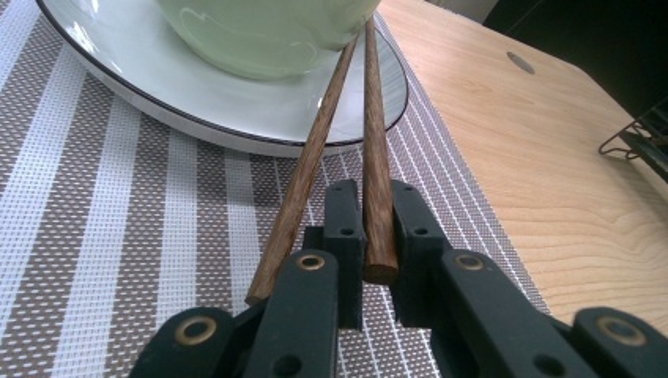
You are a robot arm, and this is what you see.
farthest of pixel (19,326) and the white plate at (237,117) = the white plate at (237,117)
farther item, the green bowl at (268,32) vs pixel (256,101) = pixel (256,101)
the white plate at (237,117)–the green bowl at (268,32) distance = 4.1 cm
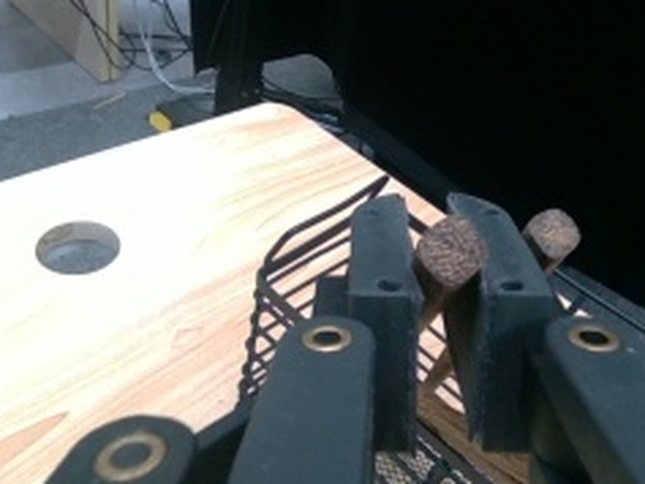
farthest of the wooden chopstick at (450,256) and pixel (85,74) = pixel (85,74)
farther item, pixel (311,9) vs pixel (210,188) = pixel (311,9)
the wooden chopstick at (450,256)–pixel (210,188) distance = 39.4 cm
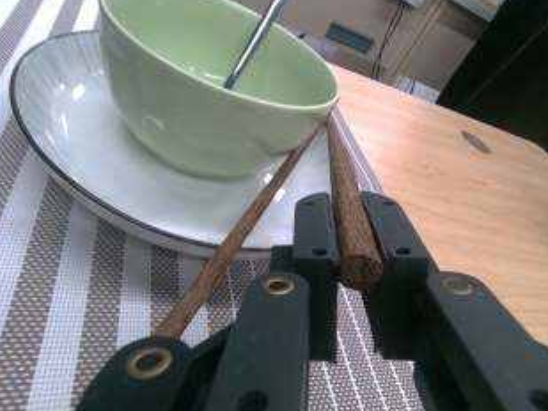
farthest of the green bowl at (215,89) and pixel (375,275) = the green bowl at (215,89)
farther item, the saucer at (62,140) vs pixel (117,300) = the saucer at (62,140)
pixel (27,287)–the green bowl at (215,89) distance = 9.9 cm
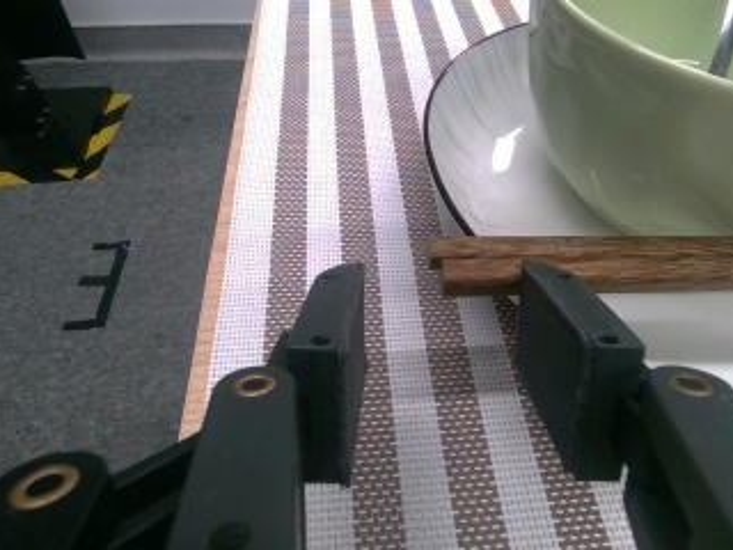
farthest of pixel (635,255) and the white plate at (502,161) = the white plate at (502,161)
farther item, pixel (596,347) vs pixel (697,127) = pixel (697,127)
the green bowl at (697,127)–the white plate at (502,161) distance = 8.1 cm
